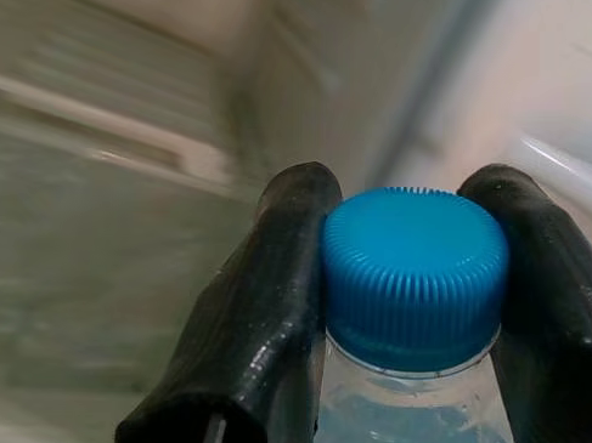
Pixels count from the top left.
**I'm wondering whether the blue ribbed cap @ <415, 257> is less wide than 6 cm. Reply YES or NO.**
YES

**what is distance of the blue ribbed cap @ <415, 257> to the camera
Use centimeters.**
7.0 cm

